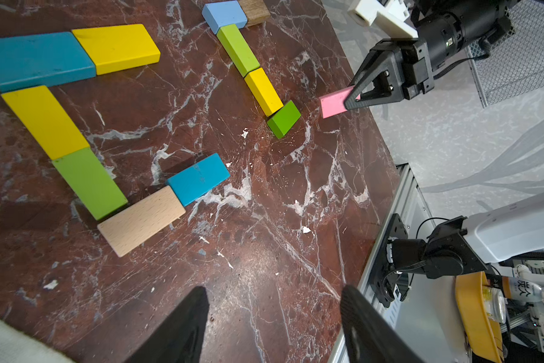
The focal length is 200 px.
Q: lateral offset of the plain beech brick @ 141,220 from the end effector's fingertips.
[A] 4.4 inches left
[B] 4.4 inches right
[A]

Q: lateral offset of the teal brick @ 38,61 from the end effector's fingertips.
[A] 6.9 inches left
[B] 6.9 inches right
[A]

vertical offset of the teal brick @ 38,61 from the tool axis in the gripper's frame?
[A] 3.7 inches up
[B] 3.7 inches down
[A]

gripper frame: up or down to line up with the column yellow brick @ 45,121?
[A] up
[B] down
[A]

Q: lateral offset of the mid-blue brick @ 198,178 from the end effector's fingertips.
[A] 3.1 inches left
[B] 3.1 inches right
[A]

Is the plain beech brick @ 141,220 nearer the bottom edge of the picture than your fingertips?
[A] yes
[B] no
[B]

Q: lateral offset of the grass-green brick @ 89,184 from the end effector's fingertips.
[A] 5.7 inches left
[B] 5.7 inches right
[A]

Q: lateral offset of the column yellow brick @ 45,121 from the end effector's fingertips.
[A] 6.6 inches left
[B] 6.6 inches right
[A]

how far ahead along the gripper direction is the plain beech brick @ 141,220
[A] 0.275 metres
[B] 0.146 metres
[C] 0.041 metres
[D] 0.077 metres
[D]

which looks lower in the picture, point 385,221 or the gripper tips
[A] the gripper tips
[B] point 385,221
[A]

